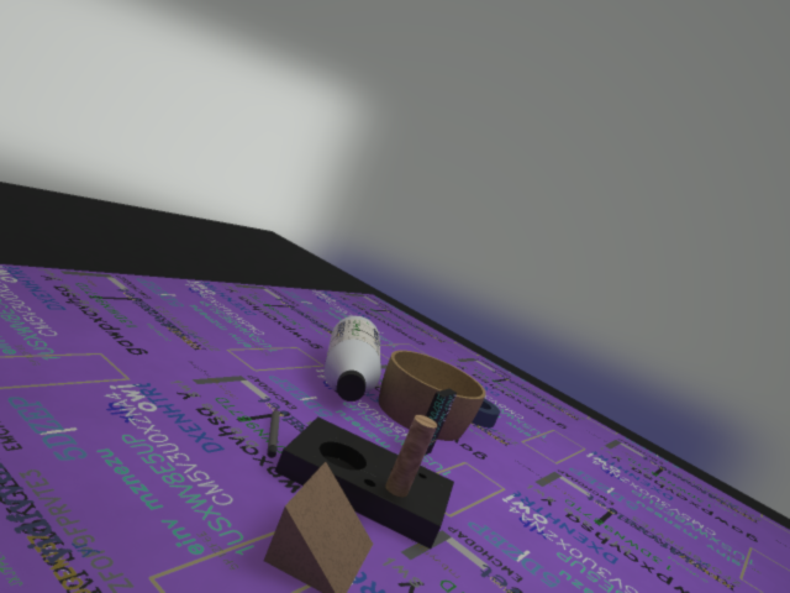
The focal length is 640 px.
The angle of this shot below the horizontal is 11 deg.
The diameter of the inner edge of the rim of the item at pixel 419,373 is 0.11 m.
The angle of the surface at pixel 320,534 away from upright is 53 deg.
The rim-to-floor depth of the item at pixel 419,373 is 0.05 m.
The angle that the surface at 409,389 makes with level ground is 88 deg.
